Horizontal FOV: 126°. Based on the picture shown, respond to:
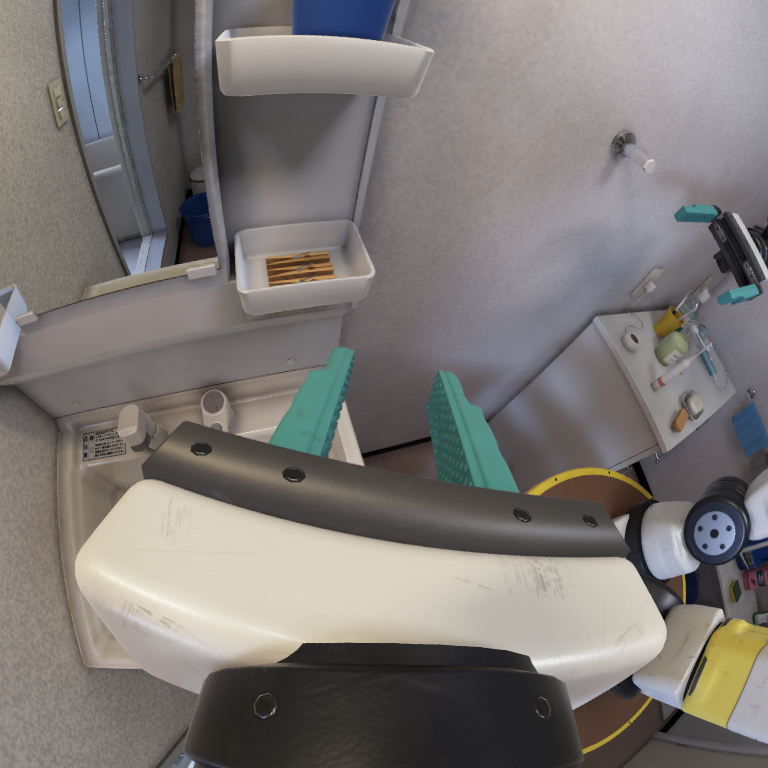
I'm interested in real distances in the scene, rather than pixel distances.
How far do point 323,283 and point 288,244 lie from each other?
0.326 feet

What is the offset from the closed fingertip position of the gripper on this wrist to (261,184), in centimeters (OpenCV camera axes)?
(-12.8, -20.1, 11.5)

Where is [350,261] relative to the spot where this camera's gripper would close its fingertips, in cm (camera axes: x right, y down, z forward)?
(-4.3, -13.9, 20.0)

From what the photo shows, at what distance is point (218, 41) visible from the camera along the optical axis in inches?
4.31

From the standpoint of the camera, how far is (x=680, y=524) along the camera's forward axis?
386 millimetres

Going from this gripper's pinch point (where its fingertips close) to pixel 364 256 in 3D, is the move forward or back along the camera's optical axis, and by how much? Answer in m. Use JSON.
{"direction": "forward", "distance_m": 0.162}

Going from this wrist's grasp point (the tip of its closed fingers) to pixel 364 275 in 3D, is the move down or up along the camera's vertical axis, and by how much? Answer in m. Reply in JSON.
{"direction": "up", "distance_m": 0.112}

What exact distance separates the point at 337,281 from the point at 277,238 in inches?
4.21

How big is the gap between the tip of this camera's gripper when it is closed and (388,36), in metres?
0.28

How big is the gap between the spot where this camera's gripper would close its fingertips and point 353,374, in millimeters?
593

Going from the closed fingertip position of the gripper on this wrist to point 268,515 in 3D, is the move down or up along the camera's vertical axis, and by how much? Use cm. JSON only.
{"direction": "down", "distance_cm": 2.5}

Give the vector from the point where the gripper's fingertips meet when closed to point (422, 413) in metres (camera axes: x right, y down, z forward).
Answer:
(0.125, 0.101, 0.982)

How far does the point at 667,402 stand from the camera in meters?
0.79

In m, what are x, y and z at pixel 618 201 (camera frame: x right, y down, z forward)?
(0.432, -0.336, 0.482)

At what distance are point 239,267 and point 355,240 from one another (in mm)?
131

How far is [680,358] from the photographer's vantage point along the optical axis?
87.2 centimetres

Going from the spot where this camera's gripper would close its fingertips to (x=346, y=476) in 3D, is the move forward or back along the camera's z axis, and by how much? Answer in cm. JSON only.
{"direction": "back", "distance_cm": 11.5}

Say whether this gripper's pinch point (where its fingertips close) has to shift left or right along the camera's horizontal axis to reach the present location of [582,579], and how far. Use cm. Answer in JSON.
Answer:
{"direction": "right", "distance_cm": 3.5}

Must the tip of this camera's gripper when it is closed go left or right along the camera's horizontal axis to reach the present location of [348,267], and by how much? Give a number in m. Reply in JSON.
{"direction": "left", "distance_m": 0.045}

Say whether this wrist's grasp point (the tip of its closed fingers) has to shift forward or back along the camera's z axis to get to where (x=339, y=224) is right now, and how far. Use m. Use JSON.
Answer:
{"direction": "forward", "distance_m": 0.185}
